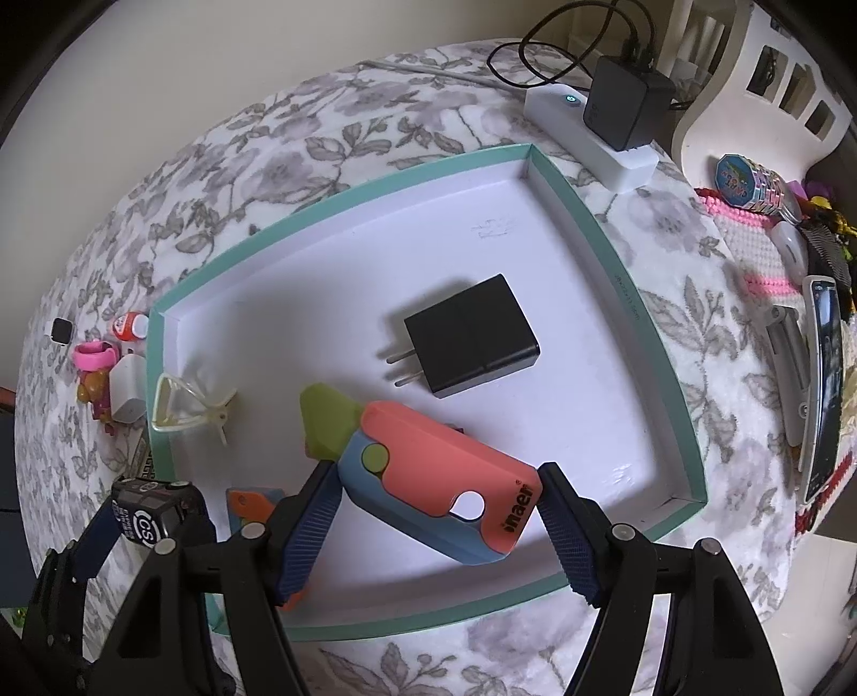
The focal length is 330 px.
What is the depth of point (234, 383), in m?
0.183
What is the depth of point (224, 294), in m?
0.198
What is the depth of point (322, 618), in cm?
14.7
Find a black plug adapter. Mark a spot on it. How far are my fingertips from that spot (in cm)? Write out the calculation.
Where the fingertips would meet: pixel (437, 468), depth ≈ 12.9 cm
Black plug adapter: pixel (472, 335), depth ≈ 14.2 cm
Forward = object depth − fingertip depth = 14.2 − 12.9 = 1.3 cm
Right of the fingertips ≈ 1.5 cm
Down from the fingertips ≈ -5.5 cm
Straight-line distance = √(forward² + right² + down²) = √(1.3² + 1.5² + (-5.5)²) = 5.8 cm
